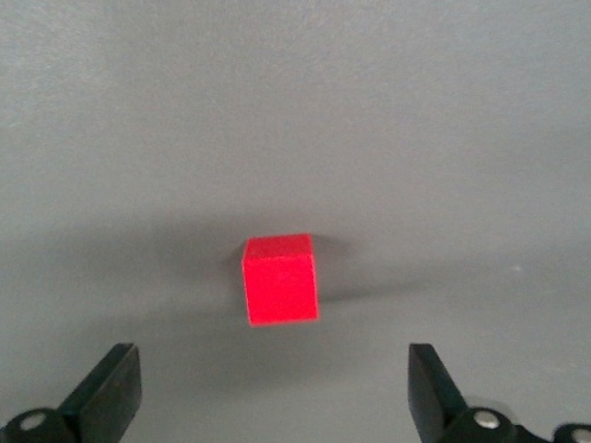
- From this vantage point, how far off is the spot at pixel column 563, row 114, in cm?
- Roughly 24.2 cm.
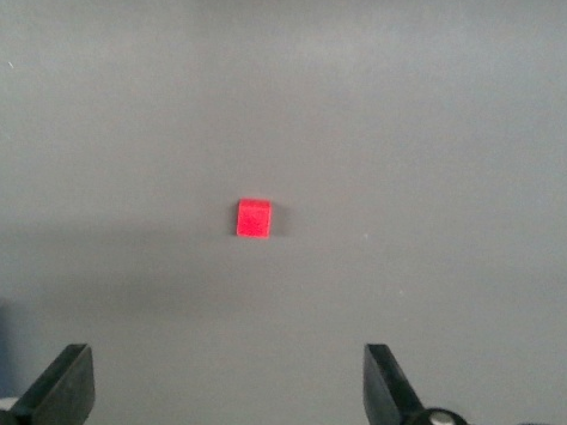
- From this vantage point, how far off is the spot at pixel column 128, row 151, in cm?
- Roughly 52.6 cm.
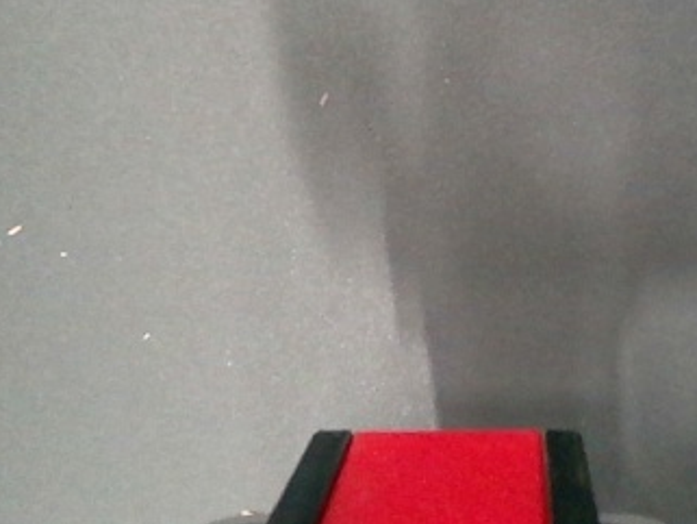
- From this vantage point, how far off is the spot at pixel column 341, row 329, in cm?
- Roughly 20.3 cm.
